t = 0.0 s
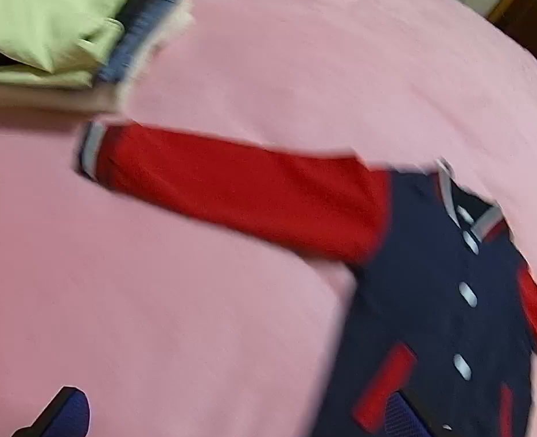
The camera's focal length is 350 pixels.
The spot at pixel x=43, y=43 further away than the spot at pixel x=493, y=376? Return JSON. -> {"estimate": false}
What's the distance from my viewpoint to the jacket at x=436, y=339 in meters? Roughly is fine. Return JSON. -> {"estimate_m": 0.34}
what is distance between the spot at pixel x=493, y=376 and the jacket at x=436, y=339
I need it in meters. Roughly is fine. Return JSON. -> {"estimate_m": 0.11}
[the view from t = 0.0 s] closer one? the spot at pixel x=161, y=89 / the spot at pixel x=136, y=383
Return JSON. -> {"estimate": "spot at pixel x=136, y=383"}
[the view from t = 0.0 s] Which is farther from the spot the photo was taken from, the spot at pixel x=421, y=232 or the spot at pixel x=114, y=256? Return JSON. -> {"estimate": "spot at pixel x=421, y=232"}
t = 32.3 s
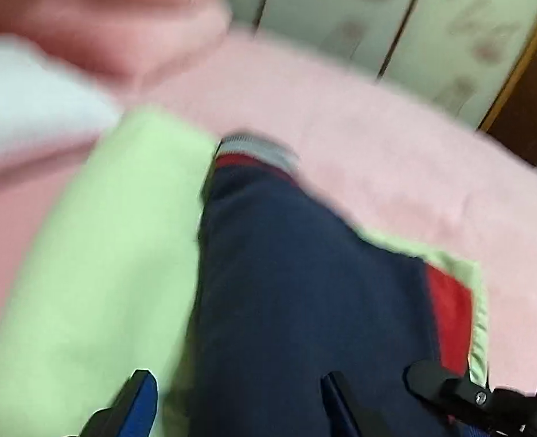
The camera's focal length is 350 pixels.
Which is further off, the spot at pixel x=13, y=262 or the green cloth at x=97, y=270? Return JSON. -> {"estimate": "spot at pixel x=13, y=262"}
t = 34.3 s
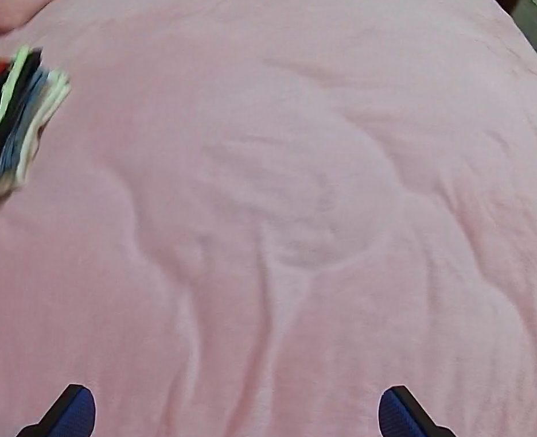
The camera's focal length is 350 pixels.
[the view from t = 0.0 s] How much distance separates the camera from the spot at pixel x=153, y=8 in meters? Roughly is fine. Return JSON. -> {"estimate_m": 0.38}
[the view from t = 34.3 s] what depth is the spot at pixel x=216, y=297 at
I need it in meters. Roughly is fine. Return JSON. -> {"estimate_m": 0.39}
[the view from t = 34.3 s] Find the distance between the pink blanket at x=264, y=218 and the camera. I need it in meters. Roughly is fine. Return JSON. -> {"estimate_m": 0.45}
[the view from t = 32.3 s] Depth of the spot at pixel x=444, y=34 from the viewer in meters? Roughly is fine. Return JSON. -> {"estimate_m": 1.67}
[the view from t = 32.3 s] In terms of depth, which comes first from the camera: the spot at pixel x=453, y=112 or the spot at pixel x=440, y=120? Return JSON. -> {"estimate": "spot at pixel x=440, y=120"}
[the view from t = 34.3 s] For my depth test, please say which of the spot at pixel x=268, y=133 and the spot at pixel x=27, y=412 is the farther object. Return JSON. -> {"estimate": "spot at pixel x=268, y=133"}
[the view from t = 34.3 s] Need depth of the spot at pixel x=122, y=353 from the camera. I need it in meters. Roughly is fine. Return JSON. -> {"estimate_m": 0.36}
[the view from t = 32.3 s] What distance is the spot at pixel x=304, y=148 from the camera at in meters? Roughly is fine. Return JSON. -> {"estimate_m": 0.61}
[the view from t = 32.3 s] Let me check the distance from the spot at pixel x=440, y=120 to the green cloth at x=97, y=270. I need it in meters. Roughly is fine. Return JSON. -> {"estimate_m": 1.36}
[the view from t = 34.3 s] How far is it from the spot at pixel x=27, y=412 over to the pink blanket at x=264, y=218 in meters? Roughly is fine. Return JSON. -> {"estimate_m": 0.39}
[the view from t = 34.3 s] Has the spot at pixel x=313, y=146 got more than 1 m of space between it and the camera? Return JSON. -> {"estimate": false}
